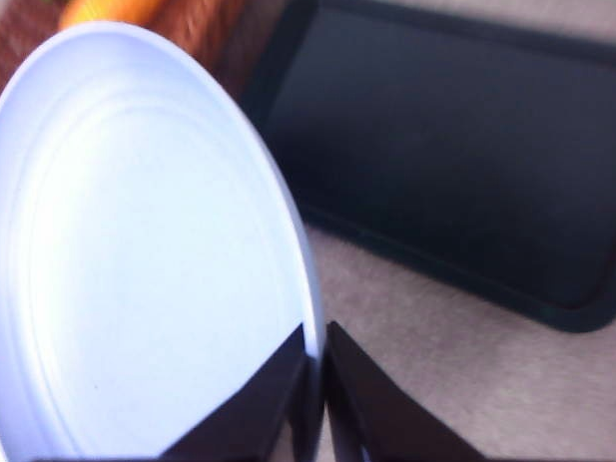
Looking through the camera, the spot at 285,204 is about 4.0 in away.
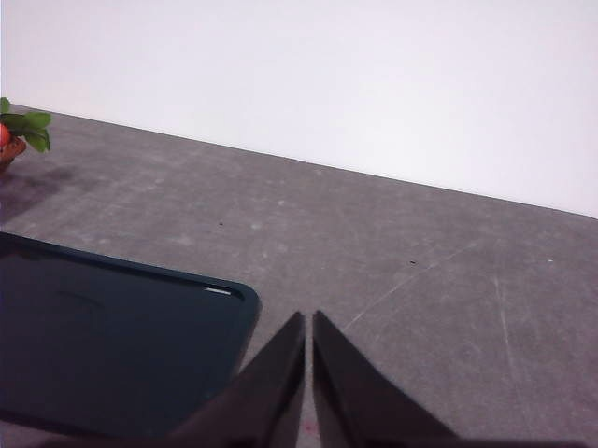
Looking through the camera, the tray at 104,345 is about 11.6 in away.
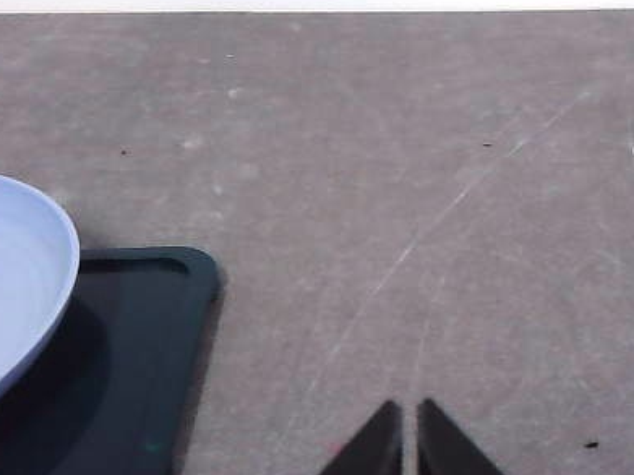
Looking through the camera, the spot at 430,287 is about 13.3 in away.
